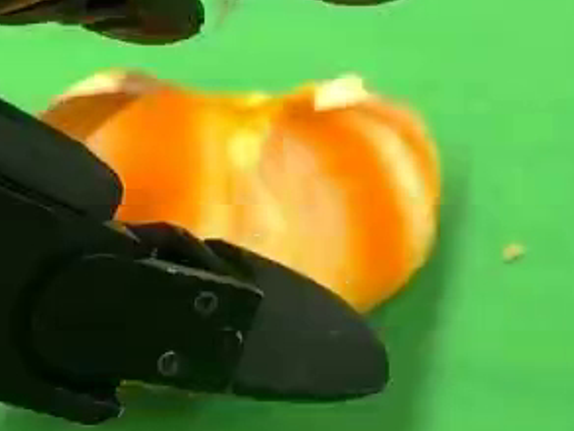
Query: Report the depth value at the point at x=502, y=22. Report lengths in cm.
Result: Depth: 29.2 centimetres.
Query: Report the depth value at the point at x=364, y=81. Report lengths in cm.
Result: Depth: 26.6 centimetres.
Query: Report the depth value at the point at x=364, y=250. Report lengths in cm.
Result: Depth: 16.4 centimetres.
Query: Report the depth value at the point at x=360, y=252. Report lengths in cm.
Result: Depth: 16.4 centimetres.
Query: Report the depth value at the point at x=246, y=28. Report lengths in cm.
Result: Depth: 30.6 centimetres.
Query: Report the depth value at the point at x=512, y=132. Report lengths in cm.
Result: Depth: 23.5 centimetres.
